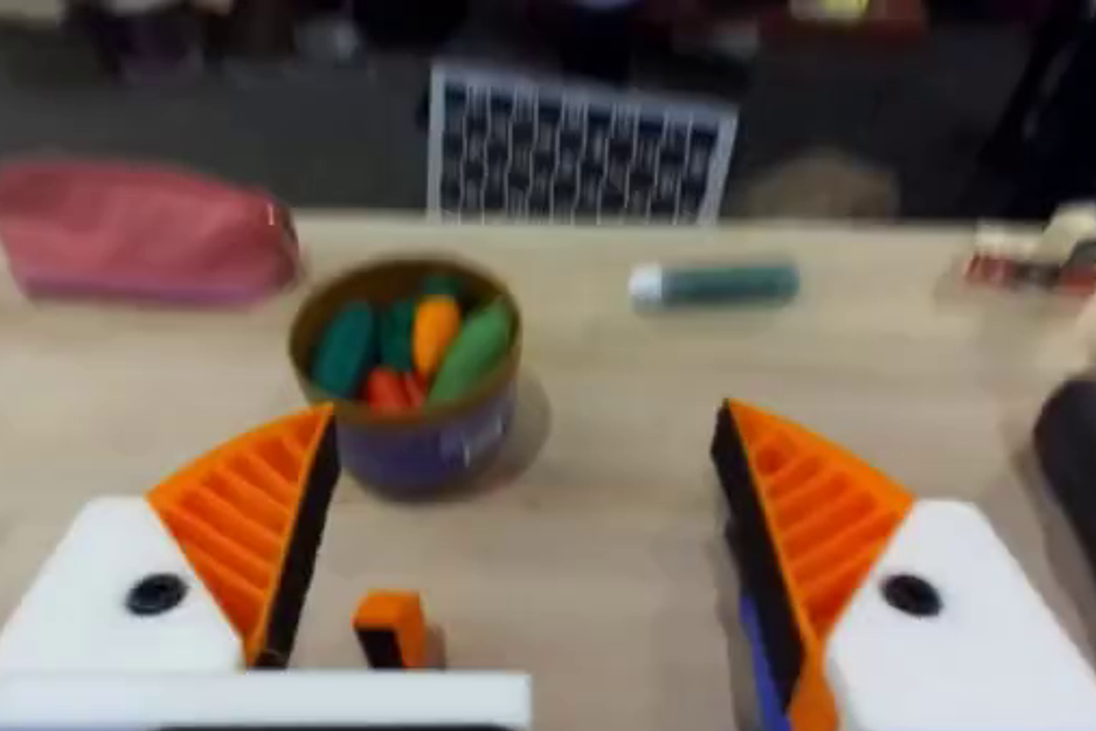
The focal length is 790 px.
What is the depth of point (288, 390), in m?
0.56
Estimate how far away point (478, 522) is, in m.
0.48
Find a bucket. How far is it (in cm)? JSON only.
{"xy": [411, 453], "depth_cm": 44.4}
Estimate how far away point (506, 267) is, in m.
0.67
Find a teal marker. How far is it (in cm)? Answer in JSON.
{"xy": [718, 284], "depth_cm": 60.9}
